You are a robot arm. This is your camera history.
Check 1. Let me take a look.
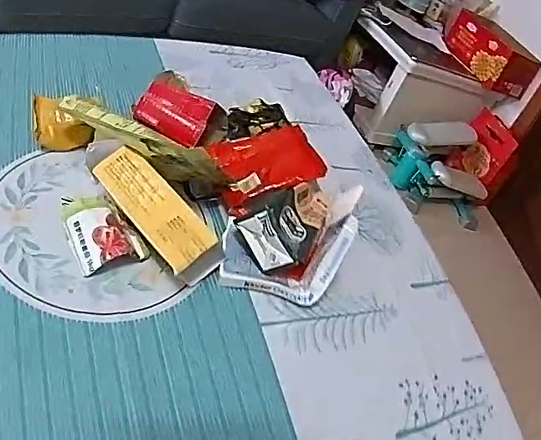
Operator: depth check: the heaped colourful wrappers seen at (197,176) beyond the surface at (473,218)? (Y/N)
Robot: N
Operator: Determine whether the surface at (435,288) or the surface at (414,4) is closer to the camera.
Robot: Of the surface at (435,288) and the surface at (414,4), the one in front from the camera's view is the surface at (435,288).
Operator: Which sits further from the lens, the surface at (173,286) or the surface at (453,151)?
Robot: Looking at the surface at (453,151) and the surface at (173,286), the one further back is the surface at (453,151).
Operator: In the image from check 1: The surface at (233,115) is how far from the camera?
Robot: The estimated depth of the surface at (233,115) from the camera is 2.0 feet.
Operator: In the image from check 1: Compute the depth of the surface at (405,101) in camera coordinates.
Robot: The camera's distance to the surface at (405,101) comes out to 7.3 feet.
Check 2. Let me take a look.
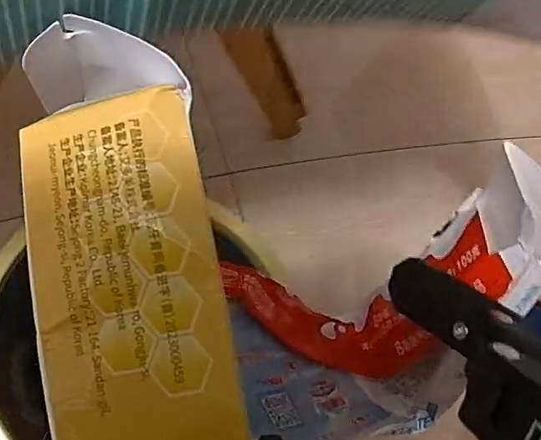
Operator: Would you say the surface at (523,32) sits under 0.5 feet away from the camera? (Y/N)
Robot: N
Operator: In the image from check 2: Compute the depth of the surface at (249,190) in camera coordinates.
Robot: The range from the camera to the surface at (249,190) is 2.4 feet.
